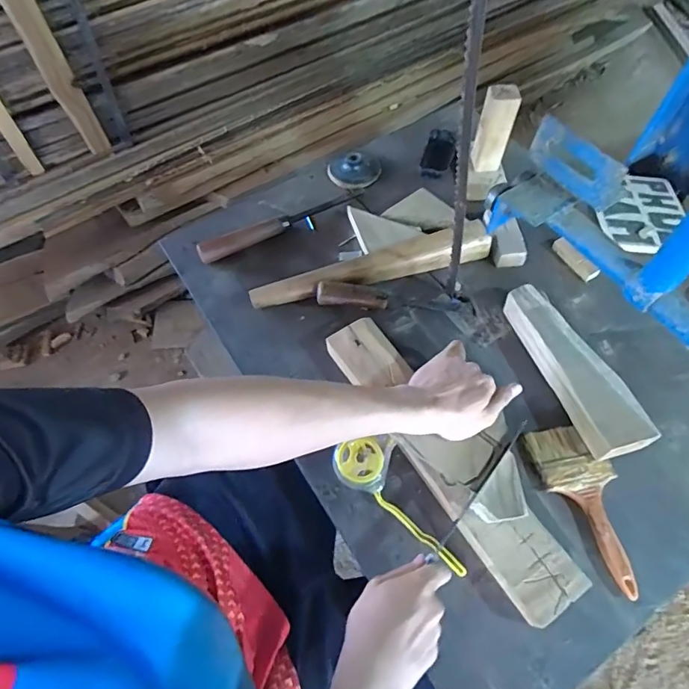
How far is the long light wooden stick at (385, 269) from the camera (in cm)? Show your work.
Opposite edges: (248, 295), (491, 236)
True span across the view ≈ 37.4 cm
Span in pixels = √((491 − 248)² + (295 − 236)²) = 250 px
Focal length ≈ 470 px
Distance from the camera = focal length × true span / span in pixels = 470 × 37.4 / 250 = 70.3 cm
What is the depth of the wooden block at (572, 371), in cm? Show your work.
Opposite edges: (517, 287), (633, 452)
True span across the view ≈ 26.3 cm
Span in pixels = √((633 − 517)² + (452 − 287)²) = 202 px
Distance from the camera = focal length × true span / span in pixels = 470 × 26.3 / 202 = 61.2 cm
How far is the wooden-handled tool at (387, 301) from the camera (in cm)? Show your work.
Opposite edges: (316, 292), (460, 304)
True span across the view ≈ 20.9 cm
Span in pixels = √((460 − 316)² + (304 − 292)²) = 144 px
Distance from the camera = focal length × true span / span in pixels = 470 × 20.9 / 144 = 68.2 cm
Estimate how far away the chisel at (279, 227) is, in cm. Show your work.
Opposite edges: (196, 250), (363, 193)
True span across the view ≈ 28.0 cm
Span in pixels = √((363 − 196)² + (250 − 193)²) = 176 px
Distance from the camera = focal length × true span / span in pixels = 470 × 28.0 / 176 = 74.8 cm
